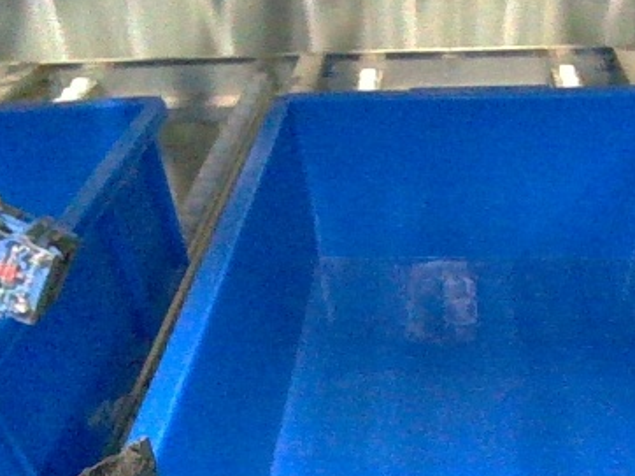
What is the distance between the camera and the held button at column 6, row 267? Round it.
Approximately 25 centimeters
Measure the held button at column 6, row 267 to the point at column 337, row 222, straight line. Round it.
Approximately 49 centimeters
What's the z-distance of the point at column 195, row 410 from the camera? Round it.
Approximately 37 centimeters
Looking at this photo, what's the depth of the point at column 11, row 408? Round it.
Approximately 41 centimeters
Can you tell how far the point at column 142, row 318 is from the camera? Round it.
Approximately 61 centimeters
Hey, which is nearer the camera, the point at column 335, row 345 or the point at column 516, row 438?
The point at column 516, row 438
